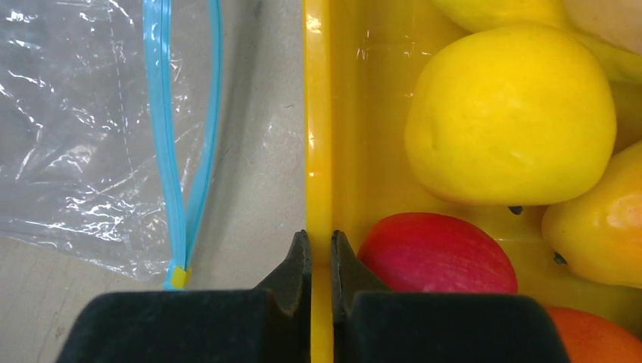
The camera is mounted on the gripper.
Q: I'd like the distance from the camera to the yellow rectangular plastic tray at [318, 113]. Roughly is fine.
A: About 13 centimetres
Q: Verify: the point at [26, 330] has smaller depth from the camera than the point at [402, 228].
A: Nope
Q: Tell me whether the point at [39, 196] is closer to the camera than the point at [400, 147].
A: Nope
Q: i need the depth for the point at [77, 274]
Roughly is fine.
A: About 26 centimetres
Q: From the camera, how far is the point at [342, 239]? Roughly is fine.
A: About 13 centimetres
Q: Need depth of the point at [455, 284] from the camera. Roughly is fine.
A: About 12 centimetres
